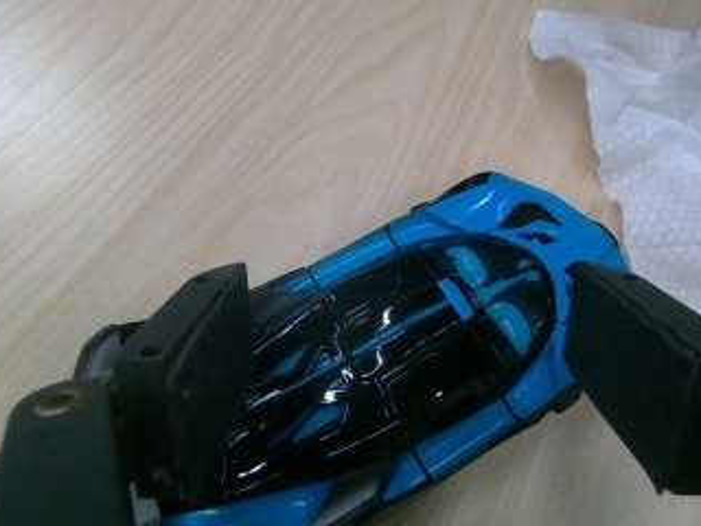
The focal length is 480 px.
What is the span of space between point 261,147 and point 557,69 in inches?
5.13

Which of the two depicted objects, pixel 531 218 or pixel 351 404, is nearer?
pixel 351 404

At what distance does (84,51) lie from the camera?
8.08 inches

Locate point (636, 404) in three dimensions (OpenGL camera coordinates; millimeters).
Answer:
(42, -21, -69)

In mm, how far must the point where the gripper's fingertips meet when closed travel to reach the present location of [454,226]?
29

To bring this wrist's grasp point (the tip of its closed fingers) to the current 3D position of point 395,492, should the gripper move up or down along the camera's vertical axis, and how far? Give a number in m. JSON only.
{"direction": "down", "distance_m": 0.042}

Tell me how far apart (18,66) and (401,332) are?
20.1 cm

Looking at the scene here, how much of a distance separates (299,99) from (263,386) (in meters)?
0.13

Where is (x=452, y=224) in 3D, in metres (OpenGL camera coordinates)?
(0.028, 0.011, -0.131)

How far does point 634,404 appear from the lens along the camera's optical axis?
0.227ft

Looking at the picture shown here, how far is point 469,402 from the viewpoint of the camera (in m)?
0.11

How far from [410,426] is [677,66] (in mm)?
194

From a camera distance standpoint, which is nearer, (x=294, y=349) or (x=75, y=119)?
(x=294, y=349)

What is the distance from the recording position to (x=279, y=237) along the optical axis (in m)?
0.16

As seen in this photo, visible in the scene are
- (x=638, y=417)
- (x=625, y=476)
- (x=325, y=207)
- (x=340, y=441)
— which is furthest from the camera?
(x=325, y=207)

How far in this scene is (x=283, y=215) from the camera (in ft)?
0.54

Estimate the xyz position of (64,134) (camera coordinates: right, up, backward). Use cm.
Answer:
(-10.9, 4.9, -18.3)

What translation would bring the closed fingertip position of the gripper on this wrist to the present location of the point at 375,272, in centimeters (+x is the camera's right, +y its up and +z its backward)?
(-0.6, 0.5, -0.7)

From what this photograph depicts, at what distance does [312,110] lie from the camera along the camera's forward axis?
0.619 feet

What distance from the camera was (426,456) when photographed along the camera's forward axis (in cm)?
10.4

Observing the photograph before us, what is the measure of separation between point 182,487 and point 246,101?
156 mm

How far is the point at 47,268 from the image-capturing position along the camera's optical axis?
15.6cm

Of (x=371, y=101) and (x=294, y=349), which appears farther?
(x=371, y=101)

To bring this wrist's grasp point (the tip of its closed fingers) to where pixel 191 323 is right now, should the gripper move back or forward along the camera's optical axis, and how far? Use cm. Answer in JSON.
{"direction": "back", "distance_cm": 3.9}

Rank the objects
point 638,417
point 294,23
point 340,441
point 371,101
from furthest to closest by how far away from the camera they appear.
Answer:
point 294,23 → point 371,101 → point 340,441 → point 638,417

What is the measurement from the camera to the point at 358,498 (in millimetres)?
101
